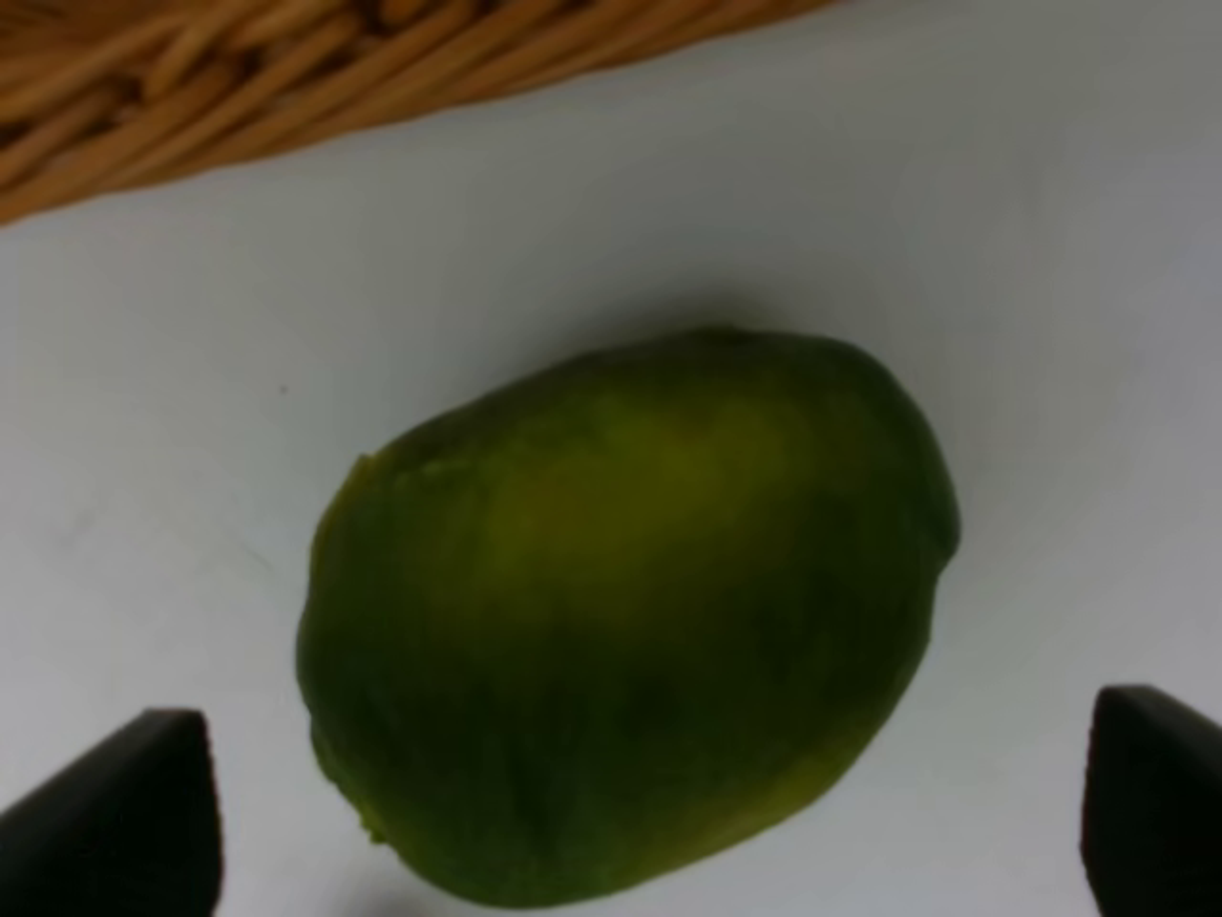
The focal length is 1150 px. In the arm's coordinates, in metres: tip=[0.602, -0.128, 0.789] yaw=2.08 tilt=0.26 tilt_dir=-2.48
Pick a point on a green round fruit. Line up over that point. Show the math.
Green round fruit: at (621, 602)
Where the gripper would land: (653, 757)
Error right in the picture ≈ -0.004 m
Error up in the picture ≈ 0.016 m
Picture right, in the arm's axes = (cos(yaw), sin(yaw)) = (cos(2.08), sin(2.08)) = (-0.487, 0.873)
Picture up, in the arm's axes = (-sin(yaw), cos(yaw)) = (-0.873, -0.487)
Move = error right × picture right + error up × picture up = -0.004 × (-0.487, 0.873) + 0.016 × (-0.873, -0.487) = (-0.012, -0.011) m
Target = tip + move = (0.602, -0.128) + (-0.012, -0.011) = (0.590, -0.139) m
Length of the move = √((-0.012)² + (-0.011)²) = 0.016 m
Already lined up (within 0.02 m)? 0.016 < 0.02, so yes
